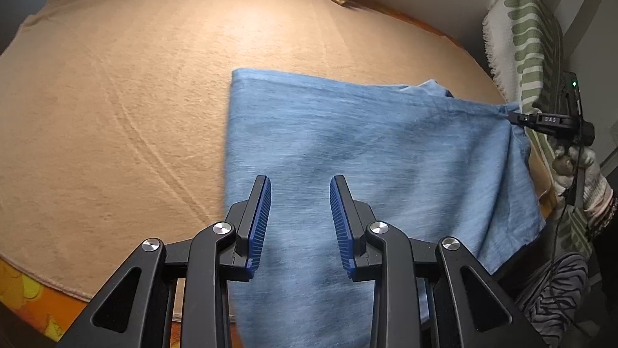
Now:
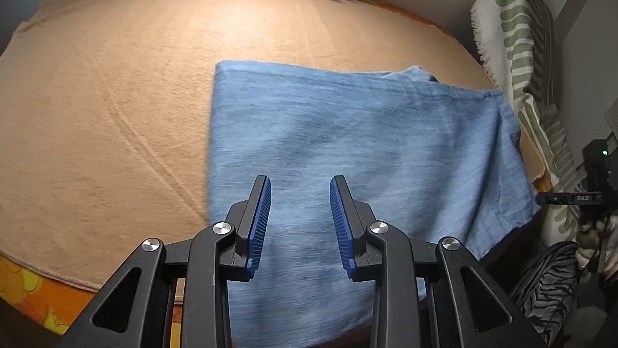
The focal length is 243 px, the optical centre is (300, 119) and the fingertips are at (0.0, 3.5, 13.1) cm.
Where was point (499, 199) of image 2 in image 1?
[509, 216]
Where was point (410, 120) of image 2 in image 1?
[428, 136]
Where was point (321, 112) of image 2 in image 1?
[343, 127]
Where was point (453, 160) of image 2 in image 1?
[467, 177]
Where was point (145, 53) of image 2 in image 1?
[157, 55]
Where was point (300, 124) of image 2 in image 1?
[322, 139]
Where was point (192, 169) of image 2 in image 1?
[206, 182]
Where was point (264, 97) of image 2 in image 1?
[285, 110]
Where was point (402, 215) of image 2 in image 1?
[420, 234]
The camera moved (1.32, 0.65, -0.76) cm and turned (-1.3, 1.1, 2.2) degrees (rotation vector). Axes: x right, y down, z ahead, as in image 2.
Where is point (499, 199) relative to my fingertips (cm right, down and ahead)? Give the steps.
In image 1: (509, 216)
Lens distortion: too large to triangulate
Depth by eye ≈ 18.9 cm
Right of the camera ≈ 22.1 cm
Down from the camera ≈ 8.9 cm
From the fingertips = (right, down, depth) - fingertips = (22.1, 8.9, 18.9) - (0.0, 3.5, 13.1) = (22.1, 5.4, 5.8) cm
Would closing now pinch that exact spot? no
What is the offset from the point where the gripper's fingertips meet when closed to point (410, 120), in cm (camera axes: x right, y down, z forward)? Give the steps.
In image 1: (428, 136)
Lens distortion: too large to triangulate
Depth by eye ≈ 24.1 cm
Right of the camera ≈ 11.8 cm
Down from the camera ≈ 0.2 cm
From the fingertips = (right, down, depth) - fingertips = (11.8, 0.2, 24.1) - (0.0, 3.5, 13.1) = (11.8, -3.3, 11.0) cm
Would closing now pinch that exact spot? no
